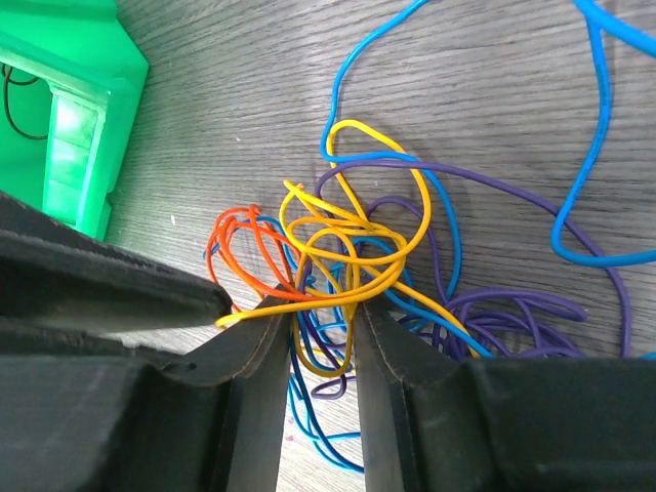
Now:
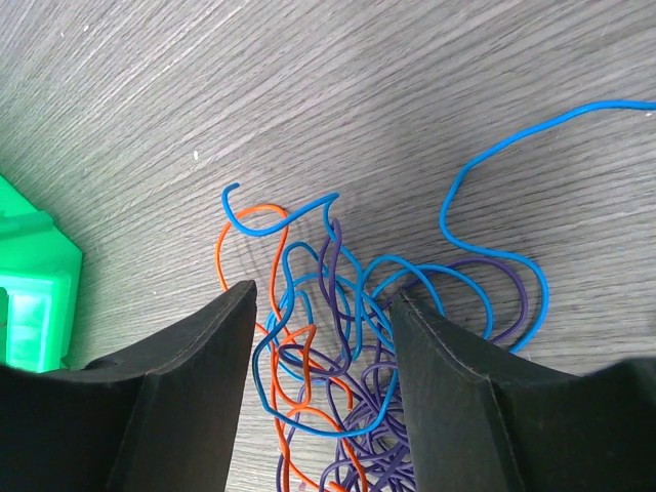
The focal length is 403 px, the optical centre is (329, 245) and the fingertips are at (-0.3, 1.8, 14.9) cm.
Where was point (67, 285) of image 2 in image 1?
[126, 101]
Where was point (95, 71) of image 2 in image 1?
out of view
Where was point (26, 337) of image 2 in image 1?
[69, 158]
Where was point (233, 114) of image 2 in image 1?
out of view
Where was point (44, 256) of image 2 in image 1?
[102, 55]
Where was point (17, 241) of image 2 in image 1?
[67, 24]
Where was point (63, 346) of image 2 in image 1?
[110, 179]
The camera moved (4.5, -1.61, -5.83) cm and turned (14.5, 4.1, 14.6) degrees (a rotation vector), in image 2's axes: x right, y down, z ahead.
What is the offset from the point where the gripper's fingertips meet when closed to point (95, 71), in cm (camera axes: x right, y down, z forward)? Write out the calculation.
Same point in image 1: out of view, so can't triangulate
Depth by eye: about 20.3 cm
Right of the camera: about -11.9 cm
Down from the camera: about -8.9 cm
Offset = (right, down, depth) - fingertips = (-11.9, -8.9, 20.3) - (-0.3, 1.8, 14.9) = (-11.6, -10.7, 5.4) cm
Would closing now pinch that exact spot? no
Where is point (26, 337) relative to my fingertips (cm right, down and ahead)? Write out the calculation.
Same point in image 1: (69, 158)
Lens distortion: small
With the camera's turn undone = (69, 158) rotated by (-14.5, -4.1, -14.6) degrees = (26, 334)
Parallax in y = 334 - 337 = -3 px, too small to triangulate
Depth by eye: about 24.0 cm
Right of the camera: about -18.3 cm
Down from the camera: about 5.6 cm
Offset = (right, down, depth) - fingertips = (-18.3, 5.6, 24.0) - (-0.3, 1.8, 14.9) = (-18.0, 3.8, 9.1) cm
Would closing now pinch that exact spot? no
